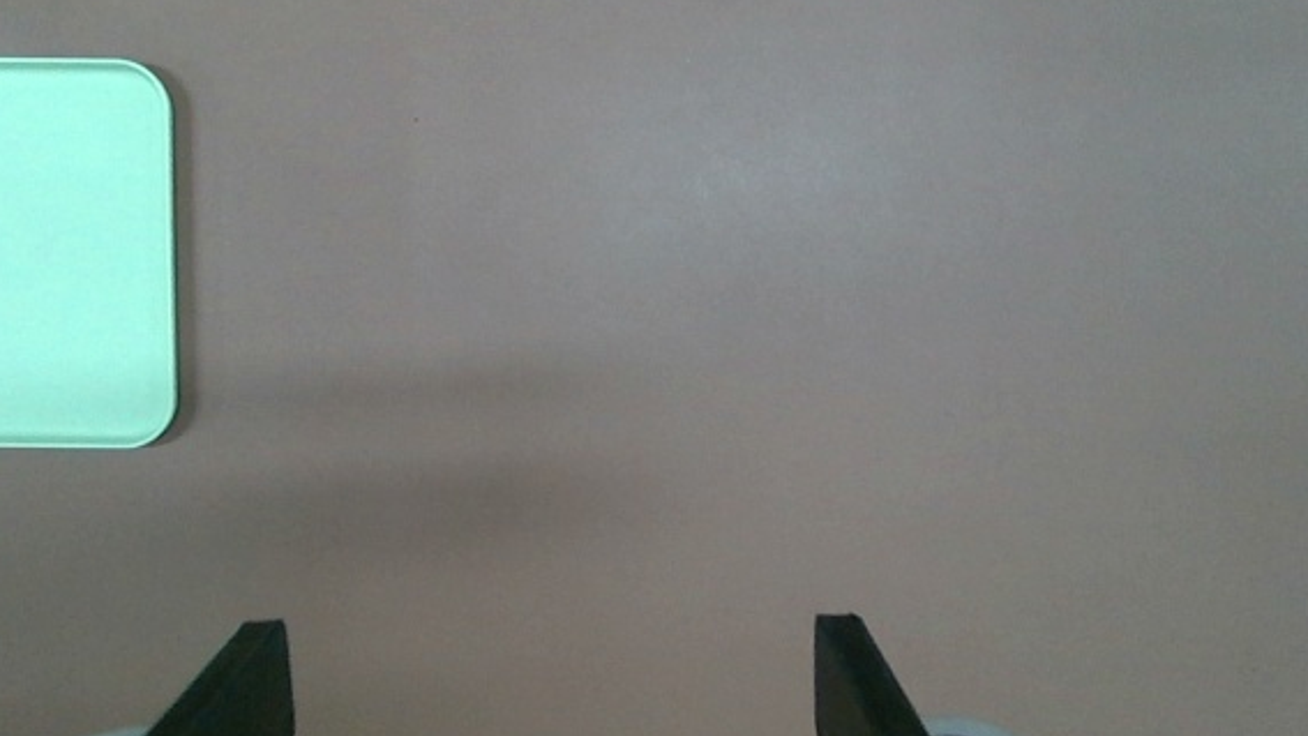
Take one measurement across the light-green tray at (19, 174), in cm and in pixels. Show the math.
Real size ≈ 26.5 cm
Edge pixels: (23, 61), (23, 446)
Apparent size = 446 − 61 = 385 px
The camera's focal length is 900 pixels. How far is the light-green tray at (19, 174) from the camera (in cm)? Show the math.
Distance = focal length × real size / apparent size = 900 × 26.5 / 385 = 61.9 cm
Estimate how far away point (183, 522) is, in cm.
62.3
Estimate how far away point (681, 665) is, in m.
0.63
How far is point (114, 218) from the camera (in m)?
0.61
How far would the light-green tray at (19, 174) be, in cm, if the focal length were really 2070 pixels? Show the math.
Distance = focal length × real size / apparent size = 2070 × 26.5 / 385 = 142.5 cm
